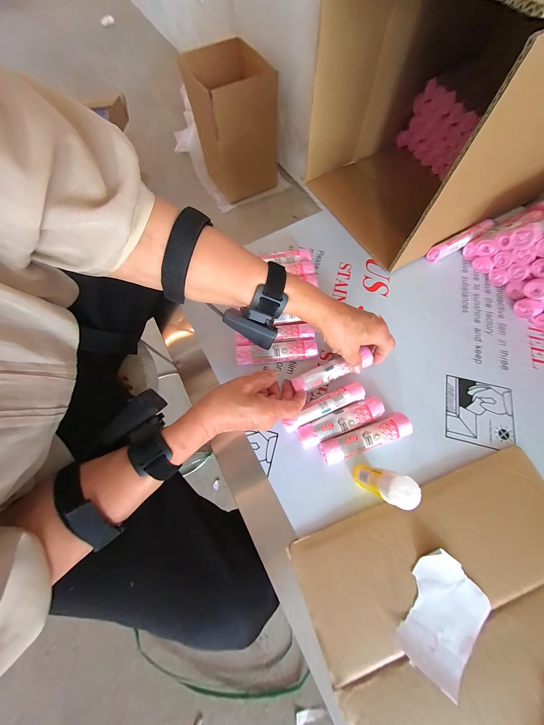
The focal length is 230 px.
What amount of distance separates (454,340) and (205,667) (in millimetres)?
937

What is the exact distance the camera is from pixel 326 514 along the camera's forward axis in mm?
290

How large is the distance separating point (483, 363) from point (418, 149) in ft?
1.610

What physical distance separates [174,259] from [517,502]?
48.7 cm

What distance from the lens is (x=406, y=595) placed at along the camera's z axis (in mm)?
260

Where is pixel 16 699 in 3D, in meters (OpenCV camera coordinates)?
(-0.588, 0.777, 0.529)

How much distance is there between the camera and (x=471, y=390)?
1.118 feet

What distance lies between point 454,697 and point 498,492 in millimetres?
210

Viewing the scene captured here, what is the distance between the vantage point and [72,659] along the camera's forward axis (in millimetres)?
525

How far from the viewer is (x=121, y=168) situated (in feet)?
0.532

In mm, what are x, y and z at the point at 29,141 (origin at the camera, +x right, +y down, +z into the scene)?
(-128, -116, 121)

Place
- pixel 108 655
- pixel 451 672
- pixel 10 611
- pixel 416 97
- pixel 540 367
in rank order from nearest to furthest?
1. pixel 10 611
2. pixel 451 672
3. pixel 540 367
4. pixel 416 97
5. pixel 108 655

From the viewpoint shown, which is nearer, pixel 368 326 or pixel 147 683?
pixel 368 326

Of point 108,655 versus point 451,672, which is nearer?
point 451,672

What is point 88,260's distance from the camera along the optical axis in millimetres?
175

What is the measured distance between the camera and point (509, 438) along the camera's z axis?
1.041 ft

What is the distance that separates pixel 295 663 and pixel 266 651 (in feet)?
0.261

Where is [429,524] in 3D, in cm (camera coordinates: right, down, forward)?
(19.2, 19.8, 28.0)

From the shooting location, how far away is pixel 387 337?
0.944 ft

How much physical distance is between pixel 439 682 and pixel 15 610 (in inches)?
15.41

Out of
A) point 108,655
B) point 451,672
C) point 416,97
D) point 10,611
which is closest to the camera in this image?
point 10,611

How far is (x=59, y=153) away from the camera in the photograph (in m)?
0.136

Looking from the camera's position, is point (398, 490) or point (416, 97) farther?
point (416, 97)
